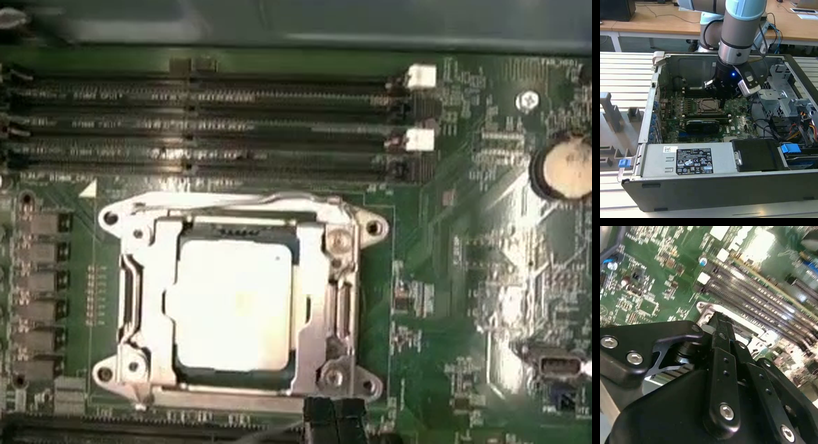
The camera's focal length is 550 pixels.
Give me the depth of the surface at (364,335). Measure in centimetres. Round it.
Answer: approx. 19 cm
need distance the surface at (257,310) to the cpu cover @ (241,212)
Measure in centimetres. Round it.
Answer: approx. 3 cm
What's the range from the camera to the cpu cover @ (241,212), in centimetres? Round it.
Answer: approx. 19 cm
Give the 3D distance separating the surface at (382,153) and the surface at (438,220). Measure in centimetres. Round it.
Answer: approx. 3 cm
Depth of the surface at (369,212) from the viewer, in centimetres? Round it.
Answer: approx. 19 cm
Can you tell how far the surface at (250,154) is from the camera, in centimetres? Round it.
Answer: approx. 19 cm
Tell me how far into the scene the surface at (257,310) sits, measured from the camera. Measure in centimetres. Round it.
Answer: approx. 19 cm
